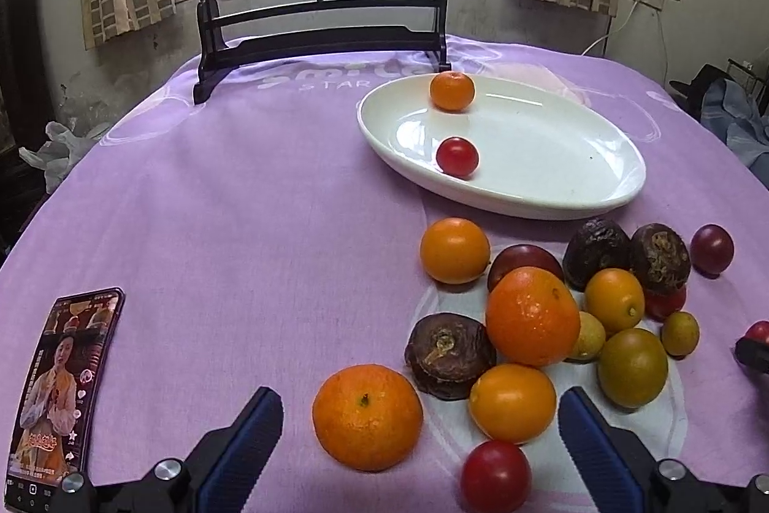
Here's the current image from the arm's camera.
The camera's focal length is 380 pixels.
I'm curious how wide the mandarin @ (368, 417) is. -> approximately 4.4 centimeters
For my depth test, please say which of the small red tomato @ (495, 477) and the white oval dish @ (547, 181) is the farther object. -> the white oval dish
What is the Euclidean distance between the small red tomato @ (495, 477) and the white oval dish @ (547, 181)? -> approximately 23.8 centimeters
Let me know the depth of the mandarin @ (368, 417). -> approximately 13.2 centimeters
